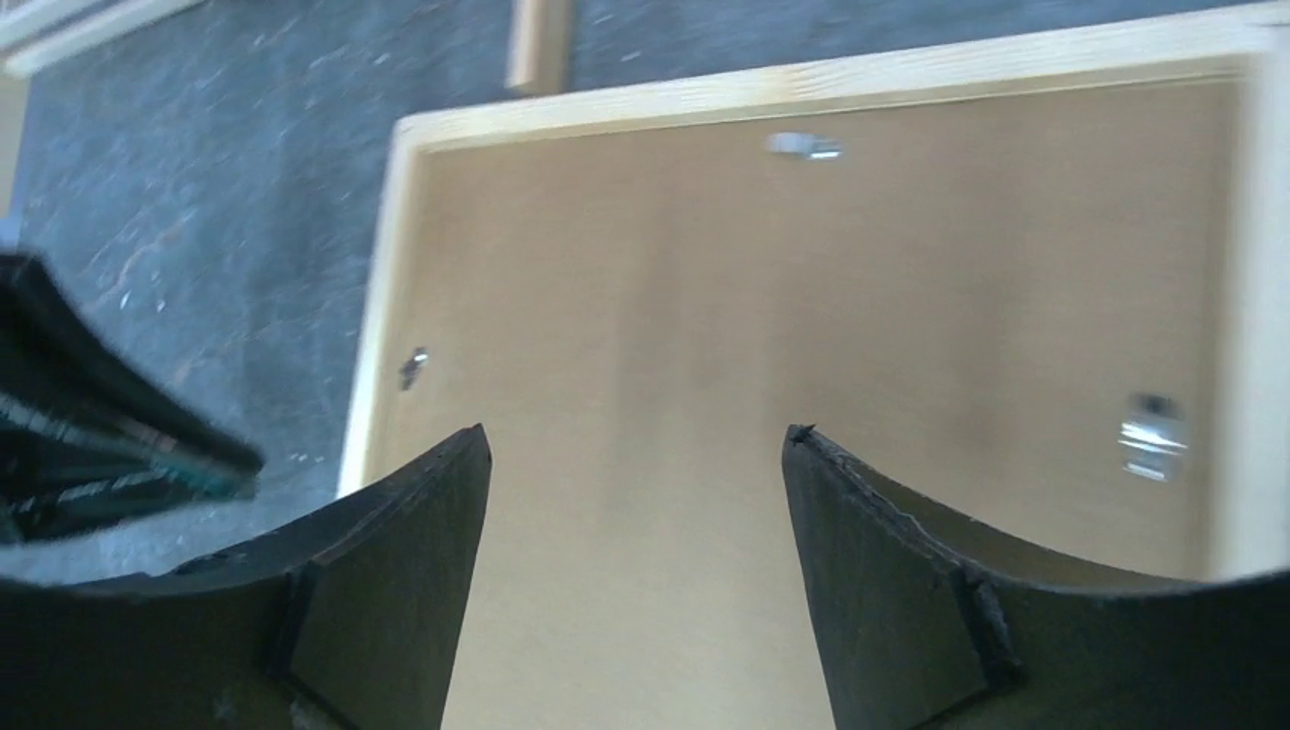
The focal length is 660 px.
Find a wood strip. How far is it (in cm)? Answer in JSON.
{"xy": [530, 67], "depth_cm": 28.1}
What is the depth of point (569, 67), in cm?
29.6
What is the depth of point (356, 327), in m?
0.34
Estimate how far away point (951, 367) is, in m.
0.21
